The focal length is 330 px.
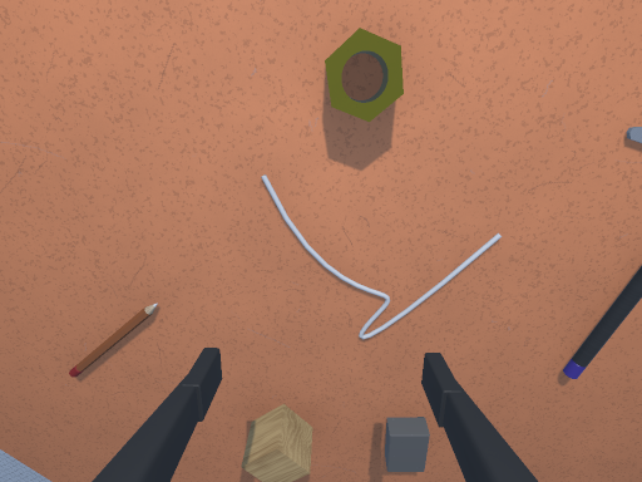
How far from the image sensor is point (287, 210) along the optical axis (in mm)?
228

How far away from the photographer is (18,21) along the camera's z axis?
18.3 cm

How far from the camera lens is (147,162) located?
0.216 m

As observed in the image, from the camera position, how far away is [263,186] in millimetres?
221

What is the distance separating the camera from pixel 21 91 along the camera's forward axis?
0.653 ft

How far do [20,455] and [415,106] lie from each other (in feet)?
1.708

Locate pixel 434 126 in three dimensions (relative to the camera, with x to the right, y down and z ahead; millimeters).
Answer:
(69, -69, 201)

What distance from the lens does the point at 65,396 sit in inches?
12.50

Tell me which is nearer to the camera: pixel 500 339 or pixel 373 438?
pixel 500 339

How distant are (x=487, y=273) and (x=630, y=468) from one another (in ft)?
0.995

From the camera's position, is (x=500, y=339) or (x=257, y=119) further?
(x=500, y=339)

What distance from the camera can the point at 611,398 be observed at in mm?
298

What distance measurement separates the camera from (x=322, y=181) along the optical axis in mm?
218

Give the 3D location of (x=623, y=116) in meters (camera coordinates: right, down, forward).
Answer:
(0.178, -0.073, 0.196)

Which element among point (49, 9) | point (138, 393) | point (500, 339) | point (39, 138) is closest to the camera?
point (49, 9)

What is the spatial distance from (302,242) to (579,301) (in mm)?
216

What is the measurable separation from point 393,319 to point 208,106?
7.86 inches
